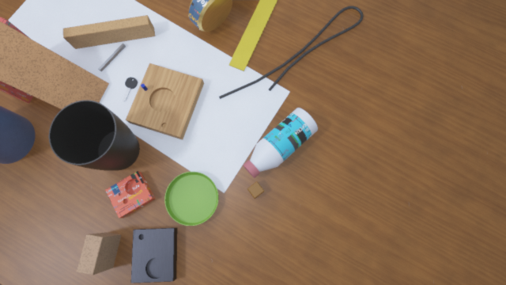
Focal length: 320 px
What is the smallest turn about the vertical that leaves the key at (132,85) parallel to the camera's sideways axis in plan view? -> About 72 deg.
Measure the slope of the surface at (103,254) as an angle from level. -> About 90 deg.
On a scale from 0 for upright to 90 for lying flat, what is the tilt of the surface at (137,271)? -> About 90 deg.
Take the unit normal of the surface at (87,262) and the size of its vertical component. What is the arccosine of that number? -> About 0 deg.
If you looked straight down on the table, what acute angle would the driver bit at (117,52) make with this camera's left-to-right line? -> About 52 deg.
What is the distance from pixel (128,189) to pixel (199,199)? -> About 12.6cm.
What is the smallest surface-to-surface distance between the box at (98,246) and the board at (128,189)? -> About 2.7cm.
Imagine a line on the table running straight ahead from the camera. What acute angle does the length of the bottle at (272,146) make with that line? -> About 49 deg.
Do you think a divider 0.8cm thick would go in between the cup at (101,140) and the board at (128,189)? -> Yes.
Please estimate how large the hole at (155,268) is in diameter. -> About 3.2cm.
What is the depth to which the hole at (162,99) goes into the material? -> About 0.9cm.
